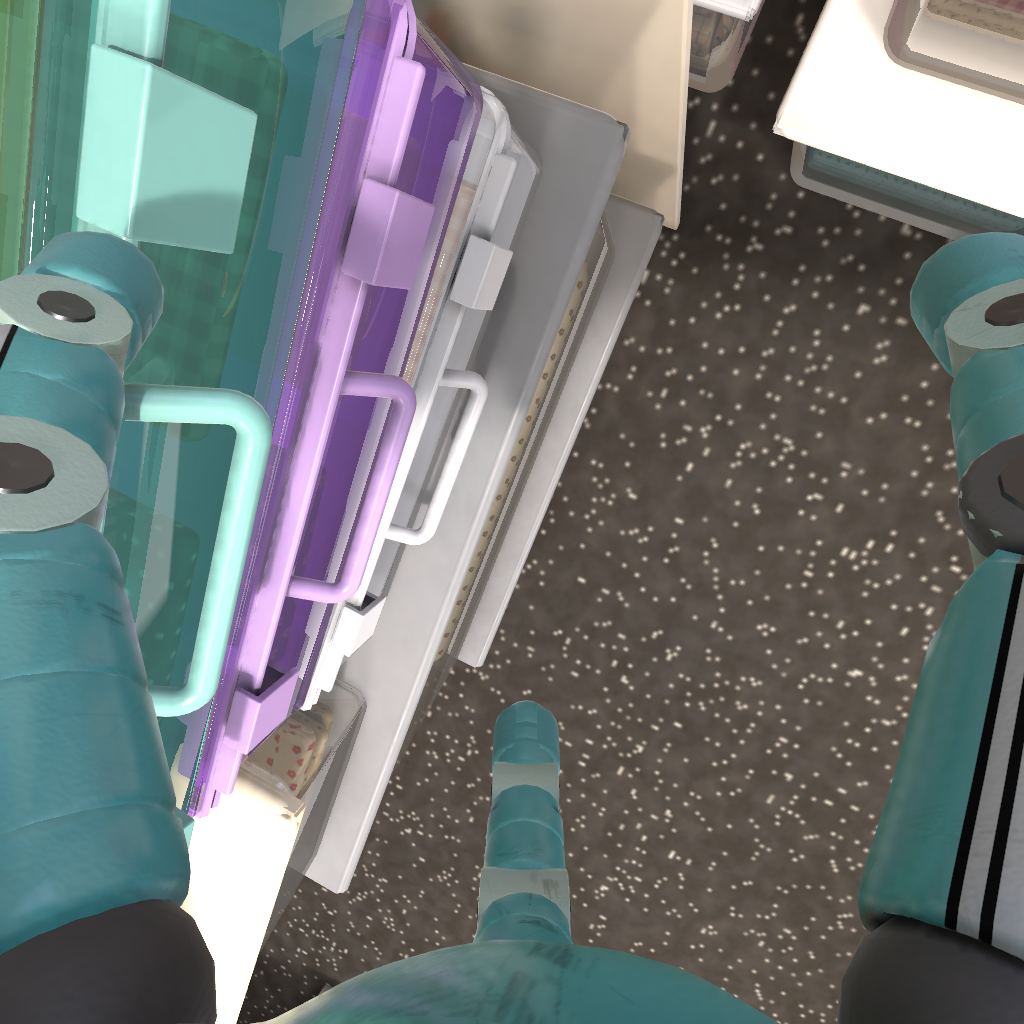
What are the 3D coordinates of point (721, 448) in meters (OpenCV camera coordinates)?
(0.334, -0.101, 1.039)

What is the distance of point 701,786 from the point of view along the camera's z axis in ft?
3.97

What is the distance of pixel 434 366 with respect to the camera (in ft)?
1.13

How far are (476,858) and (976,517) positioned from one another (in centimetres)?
153.9

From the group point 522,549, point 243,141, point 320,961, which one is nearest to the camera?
point 243,141

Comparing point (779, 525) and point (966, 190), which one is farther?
point (779, 525)

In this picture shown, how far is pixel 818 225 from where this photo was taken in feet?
3.02

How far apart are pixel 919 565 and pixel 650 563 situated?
407 millimetres

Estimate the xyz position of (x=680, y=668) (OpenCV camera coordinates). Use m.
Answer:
(0.300, 0.278, 1.159)

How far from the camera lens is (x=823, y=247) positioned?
927 millimetres

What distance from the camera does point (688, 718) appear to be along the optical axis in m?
1.18

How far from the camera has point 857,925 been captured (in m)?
1.20

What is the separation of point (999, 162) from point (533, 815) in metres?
0.70

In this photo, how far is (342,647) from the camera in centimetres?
40.2

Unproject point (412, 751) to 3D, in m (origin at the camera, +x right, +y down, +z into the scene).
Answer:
(-0.210, 0.506, 1.377)

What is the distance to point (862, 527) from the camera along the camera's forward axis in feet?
3.32

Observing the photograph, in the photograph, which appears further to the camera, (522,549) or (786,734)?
(786,734)

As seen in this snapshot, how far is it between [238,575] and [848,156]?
25.96 inches

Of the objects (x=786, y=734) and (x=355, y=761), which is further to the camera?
(x=786, y=734)

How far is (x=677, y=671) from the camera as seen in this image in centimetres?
116.2

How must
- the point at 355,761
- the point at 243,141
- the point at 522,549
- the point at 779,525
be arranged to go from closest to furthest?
1. the point at 243,141
2. the point at 355,761
3. the point at 522,549
4. the point at 779,525

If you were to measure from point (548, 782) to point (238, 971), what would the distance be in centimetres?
40.1

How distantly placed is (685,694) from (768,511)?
1.198ft
